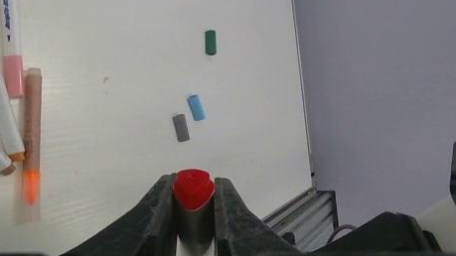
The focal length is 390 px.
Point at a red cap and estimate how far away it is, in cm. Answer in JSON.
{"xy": [194, 188], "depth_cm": 12.4}
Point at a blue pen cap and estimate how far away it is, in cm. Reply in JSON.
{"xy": [194, 100], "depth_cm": 46.3}
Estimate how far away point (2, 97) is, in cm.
28.0
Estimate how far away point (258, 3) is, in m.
0.61
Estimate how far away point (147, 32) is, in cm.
41.0
